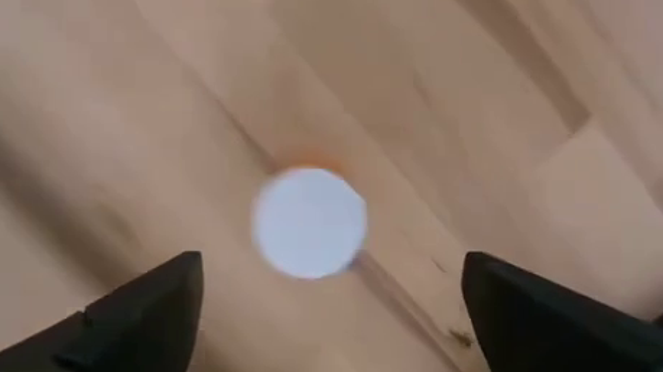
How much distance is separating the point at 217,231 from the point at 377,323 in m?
0.104

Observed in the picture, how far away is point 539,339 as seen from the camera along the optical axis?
0.267 feet

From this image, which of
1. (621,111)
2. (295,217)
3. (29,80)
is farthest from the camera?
(621,111)

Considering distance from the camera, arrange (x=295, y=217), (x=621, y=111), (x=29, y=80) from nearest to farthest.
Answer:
(x=295, y=217) < (x=29, y=80) < (x=621, y=111)

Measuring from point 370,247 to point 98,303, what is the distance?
0.192m

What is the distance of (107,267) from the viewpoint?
24.8cm

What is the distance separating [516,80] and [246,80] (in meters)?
0.136

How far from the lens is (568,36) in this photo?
0.793 feet

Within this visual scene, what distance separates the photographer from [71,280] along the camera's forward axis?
21.3 cm

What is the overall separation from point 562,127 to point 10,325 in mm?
290

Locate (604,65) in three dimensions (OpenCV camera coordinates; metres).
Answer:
(0.136, -0.060, 0.246)

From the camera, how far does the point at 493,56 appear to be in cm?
24.1

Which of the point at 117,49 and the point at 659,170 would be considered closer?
the point at 117,49

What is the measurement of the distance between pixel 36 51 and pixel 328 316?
207 millimetres

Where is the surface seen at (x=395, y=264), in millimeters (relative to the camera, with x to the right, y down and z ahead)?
(34, 43, 260)

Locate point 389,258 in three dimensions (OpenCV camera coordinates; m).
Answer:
(0.031, 0.040, 0.259)

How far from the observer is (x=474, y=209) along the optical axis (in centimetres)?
25.7

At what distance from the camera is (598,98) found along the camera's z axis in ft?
0.818

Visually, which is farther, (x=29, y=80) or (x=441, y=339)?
(x=441, y=339)

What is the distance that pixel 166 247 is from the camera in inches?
9.79

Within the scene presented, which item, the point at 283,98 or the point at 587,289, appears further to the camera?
the point at 587,289

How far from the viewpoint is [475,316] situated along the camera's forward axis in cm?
10.3

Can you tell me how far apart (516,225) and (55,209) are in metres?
0.249
